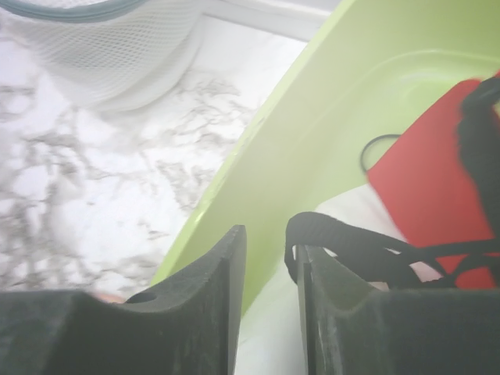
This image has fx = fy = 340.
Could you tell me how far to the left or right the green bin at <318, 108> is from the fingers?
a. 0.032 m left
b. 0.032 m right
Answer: b
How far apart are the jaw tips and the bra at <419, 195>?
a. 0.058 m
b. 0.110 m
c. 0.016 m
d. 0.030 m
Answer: b
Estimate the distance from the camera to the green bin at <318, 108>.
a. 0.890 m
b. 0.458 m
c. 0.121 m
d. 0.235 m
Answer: d
